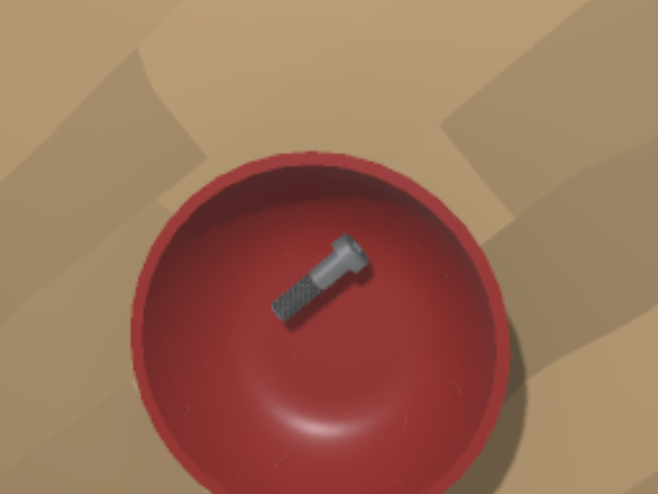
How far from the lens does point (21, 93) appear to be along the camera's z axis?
269mm

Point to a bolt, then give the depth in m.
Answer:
(321,277), 0.245 m

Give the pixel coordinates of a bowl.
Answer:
(341,364)

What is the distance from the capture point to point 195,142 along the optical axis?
0.855ft

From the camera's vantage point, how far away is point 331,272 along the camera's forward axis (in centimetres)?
24.4

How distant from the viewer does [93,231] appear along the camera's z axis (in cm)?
26.9
